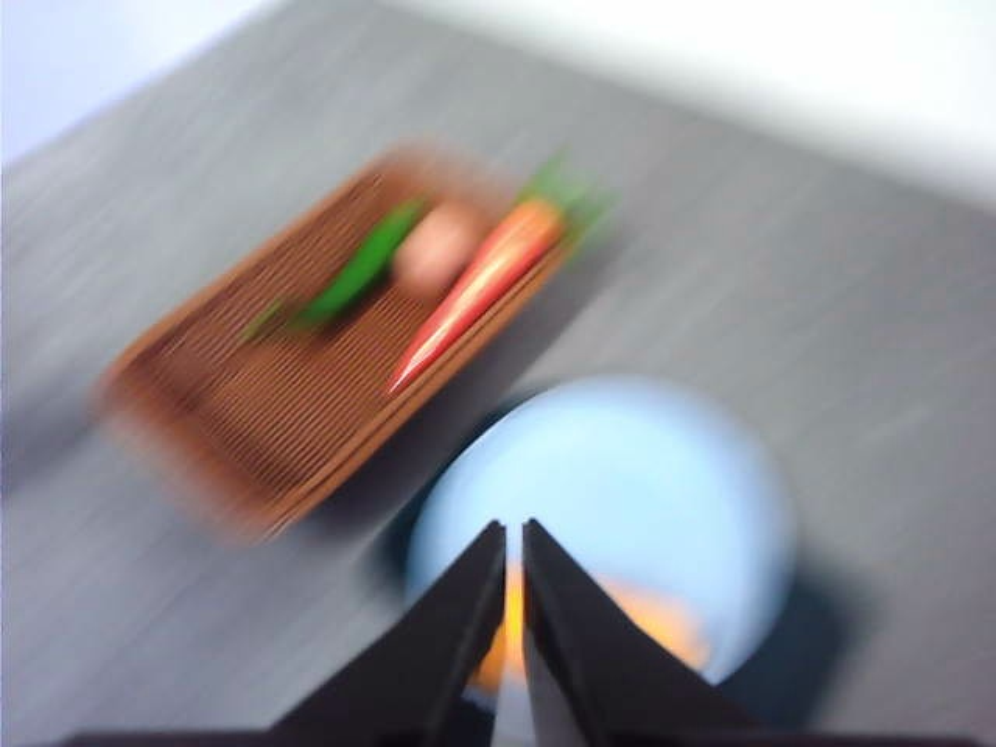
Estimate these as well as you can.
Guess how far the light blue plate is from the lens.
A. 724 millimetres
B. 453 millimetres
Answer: B. 453 millimetres
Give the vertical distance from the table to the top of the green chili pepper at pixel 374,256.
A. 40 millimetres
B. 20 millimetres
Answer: A. 40 millimetres
